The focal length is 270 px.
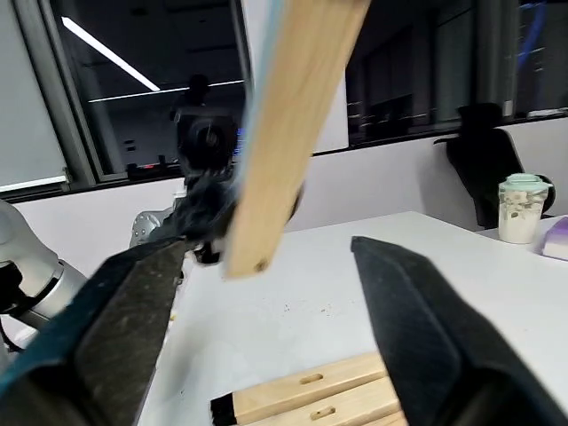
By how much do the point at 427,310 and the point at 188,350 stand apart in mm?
470

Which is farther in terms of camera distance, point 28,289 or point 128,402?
point 28,289

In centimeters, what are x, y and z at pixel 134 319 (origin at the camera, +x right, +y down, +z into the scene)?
(-3.6, 2.3, 6.8)

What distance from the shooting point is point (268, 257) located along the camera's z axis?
0.464 feet

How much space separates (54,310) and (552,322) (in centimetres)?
63.3

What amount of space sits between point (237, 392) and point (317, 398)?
99 millimetres

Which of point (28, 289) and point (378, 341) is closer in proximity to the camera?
point (378, 341)

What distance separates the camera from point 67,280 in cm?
29.7

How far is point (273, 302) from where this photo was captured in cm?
53.8

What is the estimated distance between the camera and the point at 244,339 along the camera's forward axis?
0.451 metres

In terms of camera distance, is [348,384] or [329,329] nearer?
[348,384]

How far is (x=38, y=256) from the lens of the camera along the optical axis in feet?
0.918

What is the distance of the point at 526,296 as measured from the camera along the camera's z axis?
439 millimetres

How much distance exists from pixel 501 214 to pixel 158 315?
79.0 cm

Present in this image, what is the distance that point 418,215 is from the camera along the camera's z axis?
859mm

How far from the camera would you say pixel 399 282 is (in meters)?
0.068

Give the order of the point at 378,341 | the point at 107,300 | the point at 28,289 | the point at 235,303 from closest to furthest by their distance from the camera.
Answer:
the point at 107,300 < the point at 378,341 < the point at 28,289 < the point at 235,303

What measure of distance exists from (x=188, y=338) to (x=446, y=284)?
1.621 ft

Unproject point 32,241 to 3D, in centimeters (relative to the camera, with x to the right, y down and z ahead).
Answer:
(-25.4, 1.4, 27.8)

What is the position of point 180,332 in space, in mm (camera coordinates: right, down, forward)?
(-180, 192, 499)

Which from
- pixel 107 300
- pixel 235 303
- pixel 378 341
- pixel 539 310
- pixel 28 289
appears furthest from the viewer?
pixel 235 303

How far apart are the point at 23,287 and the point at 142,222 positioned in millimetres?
132

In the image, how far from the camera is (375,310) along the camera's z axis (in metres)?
0.082
